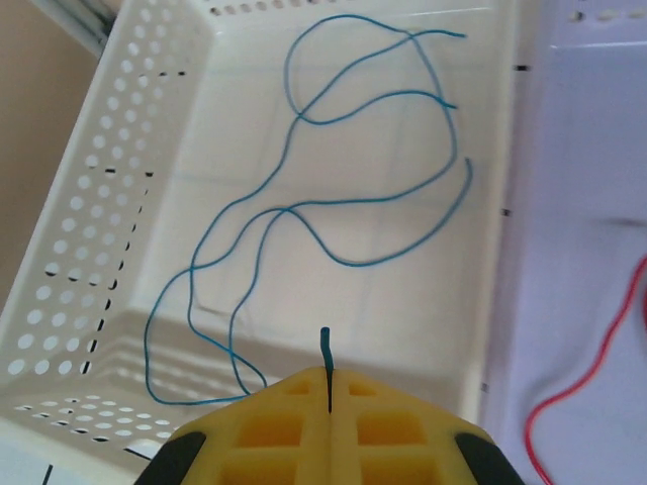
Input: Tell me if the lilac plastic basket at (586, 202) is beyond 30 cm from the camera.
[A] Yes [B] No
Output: [B] No
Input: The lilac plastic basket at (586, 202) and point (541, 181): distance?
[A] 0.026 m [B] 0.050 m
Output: [A] 0.026 m
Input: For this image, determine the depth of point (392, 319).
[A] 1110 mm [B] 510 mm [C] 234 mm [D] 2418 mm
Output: [C] 234 mm
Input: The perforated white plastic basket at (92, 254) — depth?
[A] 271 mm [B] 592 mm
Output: [A] 271 mm
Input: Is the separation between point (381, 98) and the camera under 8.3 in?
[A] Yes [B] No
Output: [B] No
